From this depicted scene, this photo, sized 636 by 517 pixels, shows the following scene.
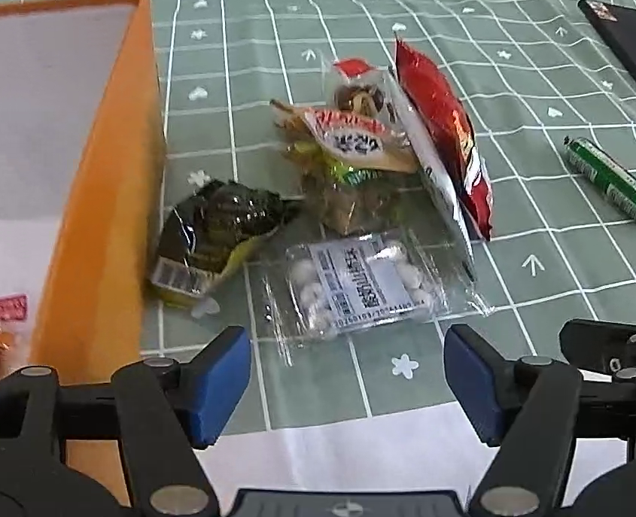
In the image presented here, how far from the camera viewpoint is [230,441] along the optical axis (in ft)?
0.81

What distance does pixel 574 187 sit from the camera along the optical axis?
0.37m

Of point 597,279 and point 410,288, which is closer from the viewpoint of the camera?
point 410,288

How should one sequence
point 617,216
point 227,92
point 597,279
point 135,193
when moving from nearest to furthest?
point 135,193 < point 597,279 < point 617,216 < point 227,92

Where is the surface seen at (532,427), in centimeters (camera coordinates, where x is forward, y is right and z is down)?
(7.7, 3.1, 2.6)

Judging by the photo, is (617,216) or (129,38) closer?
(129,38)

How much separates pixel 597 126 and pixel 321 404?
13.02 inches

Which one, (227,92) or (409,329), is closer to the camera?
(409,329)

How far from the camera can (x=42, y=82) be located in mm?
316

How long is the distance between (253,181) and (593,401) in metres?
0.29

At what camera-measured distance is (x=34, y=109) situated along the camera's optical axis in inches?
13.00

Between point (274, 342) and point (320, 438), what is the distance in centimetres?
5.6

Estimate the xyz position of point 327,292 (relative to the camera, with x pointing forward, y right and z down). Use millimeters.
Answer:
(282, 4, 17)

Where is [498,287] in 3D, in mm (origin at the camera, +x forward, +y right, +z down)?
(312, 103, 18)

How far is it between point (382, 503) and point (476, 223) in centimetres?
26.2

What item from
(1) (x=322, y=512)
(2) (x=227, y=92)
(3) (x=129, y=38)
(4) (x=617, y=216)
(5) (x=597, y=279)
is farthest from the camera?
(2) (x=227, y=92)

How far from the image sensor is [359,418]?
10.16 inches

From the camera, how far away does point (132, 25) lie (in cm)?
25.4

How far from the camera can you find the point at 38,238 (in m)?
0.31

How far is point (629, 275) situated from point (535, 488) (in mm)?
309

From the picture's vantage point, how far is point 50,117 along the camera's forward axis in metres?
0.34

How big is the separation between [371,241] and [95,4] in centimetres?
21.0

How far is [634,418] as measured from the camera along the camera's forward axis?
84 mm
